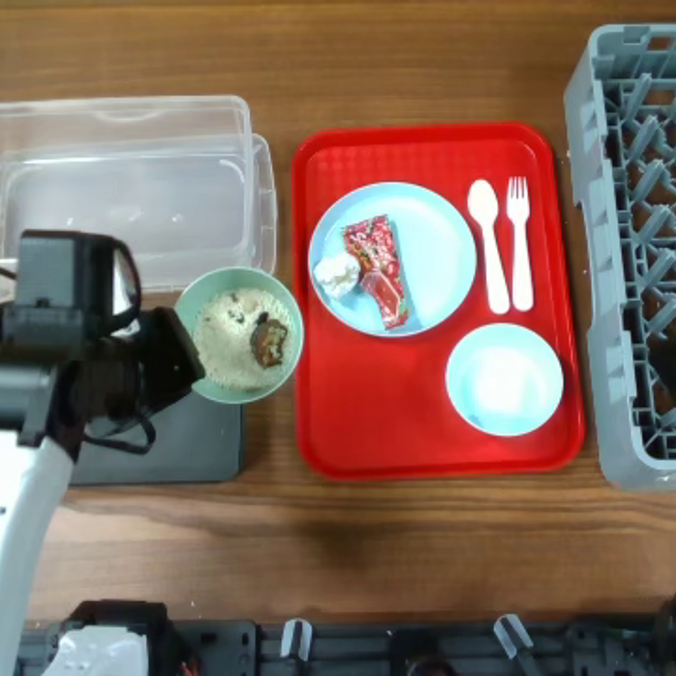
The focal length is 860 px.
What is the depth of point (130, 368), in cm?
60.7
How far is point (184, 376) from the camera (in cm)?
64.7
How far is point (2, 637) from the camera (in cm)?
43.6
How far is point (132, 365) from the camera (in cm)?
61.1
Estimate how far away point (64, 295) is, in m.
0.534
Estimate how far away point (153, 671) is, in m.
0.690
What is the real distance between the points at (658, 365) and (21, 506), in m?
0.393
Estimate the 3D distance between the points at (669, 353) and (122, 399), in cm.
37.2
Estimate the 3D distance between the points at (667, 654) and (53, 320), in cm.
55.6
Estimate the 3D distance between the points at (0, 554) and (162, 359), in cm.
23.4
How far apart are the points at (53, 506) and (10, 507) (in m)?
0.041
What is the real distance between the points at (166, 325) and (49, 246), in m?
0.133
